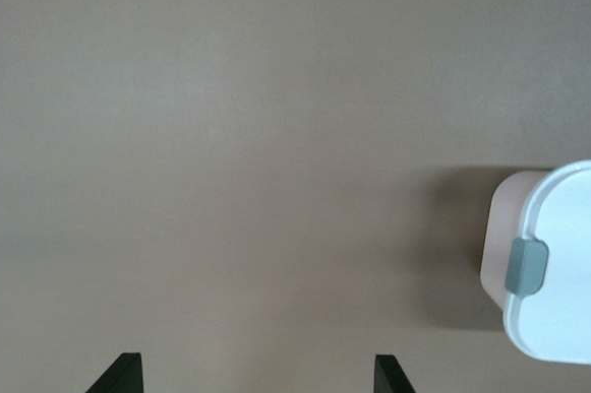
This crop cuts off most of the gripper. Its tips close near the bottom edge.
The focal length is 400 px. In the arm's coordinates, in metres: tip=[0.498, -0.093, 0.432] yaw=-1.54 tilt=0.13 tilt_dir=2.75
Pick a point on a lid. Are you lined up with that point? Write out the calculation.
Lid: at (554, 313)
Spot straight below the gripper: (291, 208)
Offset right in the picture ~ 0.305 m
Offset up in the picture ~ -0.099 m
Picture right, in the arm's axes = (cos(yaw), sin(yaw)) = (cos(-1.54), sin(-1.54)) = (0.031, -1.000)
Picture up, in the arm's axes = (-sin(yaw), cos(yaw)) = (1.000, 0.031)
Move = offset right * picture right + offset up * picture up = 0.305 * (0.031, -1.000) + (-0.099) * (1.000, 0.031) = (-0.090, -0.308) m
Target = tip + move = (0.498, -0.093) + (-0.090, -0.308) = (0.408, -0.401) m
Length of the move = sqrt((-0.090)**2 + (-0.308)**2) = 0.321 m
Lined up (within 0.02 m)? 0.321 >= 0.02, so no
